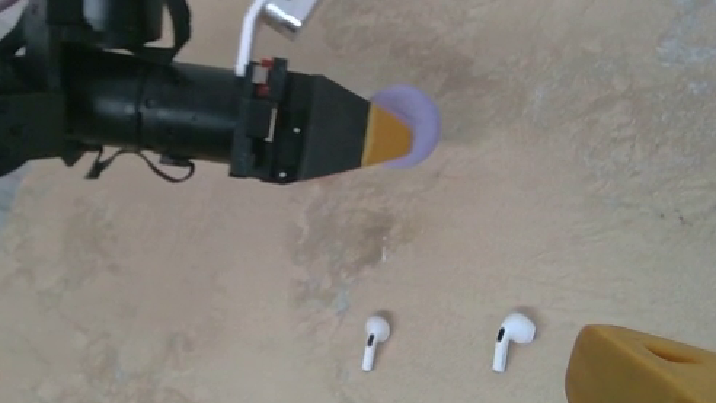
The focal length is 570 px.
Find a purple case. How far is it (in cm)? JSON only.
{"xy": [422, 117], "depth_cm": 33.8}
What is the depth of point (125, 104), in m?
0.306
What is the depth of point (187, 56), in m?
0.644
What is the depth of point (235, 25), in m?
0.612
